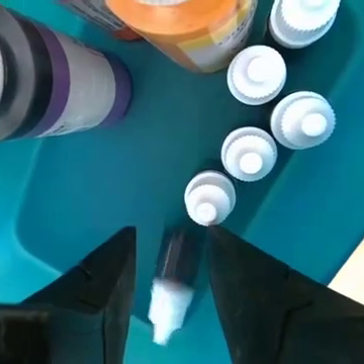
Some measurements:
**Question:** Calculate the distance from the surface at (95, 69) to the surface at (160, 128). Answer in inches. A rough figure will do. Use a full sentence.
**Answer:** In the real scene, the surface at (95, 69) and the surface at (160, 128) are separated by 2 inches, point to point.

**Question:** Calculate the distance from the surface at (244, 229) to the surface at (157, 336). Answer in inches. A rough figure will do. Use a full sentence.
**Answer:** In the real scene, the surface at (244, 229) and the surface at (157, 336) are separated by 3 inches, point to point.

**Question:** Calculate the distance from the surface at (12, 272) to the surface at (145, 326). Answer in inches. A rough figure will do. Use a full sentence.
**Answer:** In the real scene, the surface at (12, 272) and the surface at (145, 326) are separated by 3 inches, point to point.

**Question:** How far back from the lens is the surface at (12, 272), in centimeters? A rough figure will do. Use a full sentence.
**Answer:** In this image, the depth of the surface at (12, 272) is roughly 16 centimeters.

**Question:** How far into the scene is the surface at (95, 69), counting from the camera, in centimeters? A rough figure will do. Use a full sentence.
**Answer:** The depth of the surface at (95, 69) is 11 centimeters.

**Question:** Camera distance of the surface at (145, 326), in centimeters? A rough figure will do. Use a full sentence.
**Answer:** Measured from the camera, the surface at (145, 326) is 17 centimeters away.

